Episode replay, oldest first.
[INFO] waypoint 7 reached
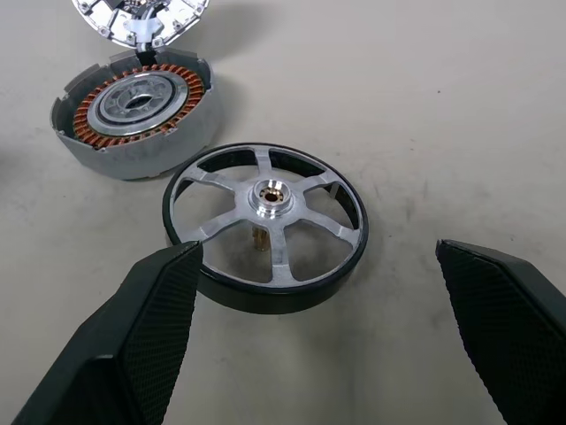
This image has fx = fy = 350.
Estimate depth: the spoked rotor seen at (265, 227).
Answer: 13.7cm
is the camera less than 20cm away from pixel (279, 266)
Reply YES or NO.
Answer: YES
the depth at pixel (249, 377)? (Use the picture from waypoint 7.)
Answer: 13.0cm
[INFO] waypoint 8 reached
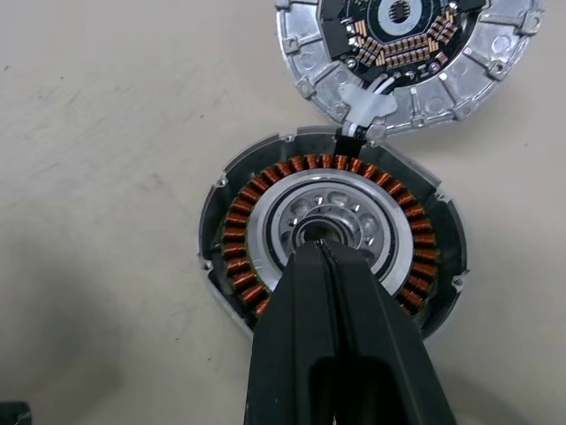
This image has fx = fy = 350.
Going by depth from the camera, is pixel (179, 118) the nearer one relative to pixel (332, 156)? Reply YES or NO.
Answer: NO
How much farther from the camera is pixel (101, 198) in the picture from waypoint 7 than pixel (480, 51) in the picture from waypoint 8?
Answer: 6.3cm
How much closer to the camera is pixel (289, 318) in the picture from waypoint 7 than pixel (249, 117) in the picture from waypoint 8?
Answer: 4.2cm
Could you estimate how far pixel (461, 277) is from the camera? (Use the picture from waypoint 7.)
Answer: 8.9cm
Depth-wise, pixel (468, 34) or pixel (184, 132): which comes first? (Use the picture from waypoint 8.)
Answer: pixel (468, 34)
